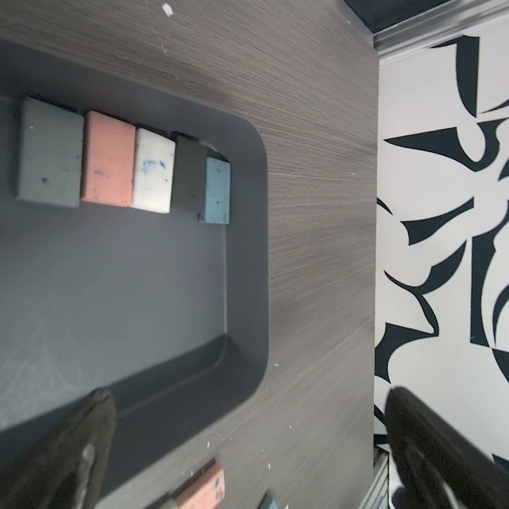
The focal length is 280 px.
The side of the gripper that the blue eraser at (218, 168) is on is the left.
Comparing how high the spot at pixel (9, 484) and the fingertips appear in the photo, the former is lower.
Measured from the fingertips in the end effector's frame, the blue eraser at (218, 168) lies 0.019 m to the left, 0.040 m up and 0.149 m forward.
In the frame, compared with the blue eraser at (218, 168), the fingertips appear lower.
